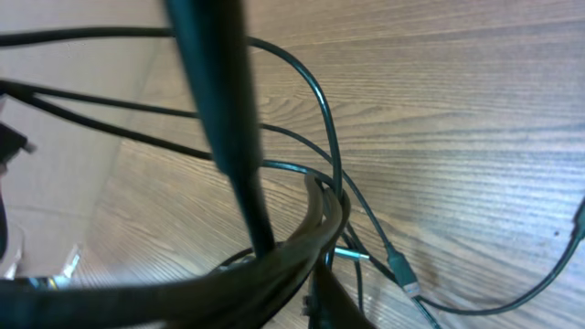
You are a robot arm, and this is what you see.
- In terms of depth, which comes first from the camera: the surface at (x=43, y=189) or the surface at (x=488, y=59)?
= surface at (x=488, y=59)
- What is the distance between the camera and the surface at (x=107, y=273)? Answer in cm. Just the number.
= 62.3
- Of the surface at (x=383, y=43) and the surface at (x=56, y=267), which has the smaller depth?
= surface at (x=383, y=43)
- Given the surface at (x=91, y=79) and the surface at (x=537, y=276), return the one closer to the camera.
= surface at (x=537, y=276)
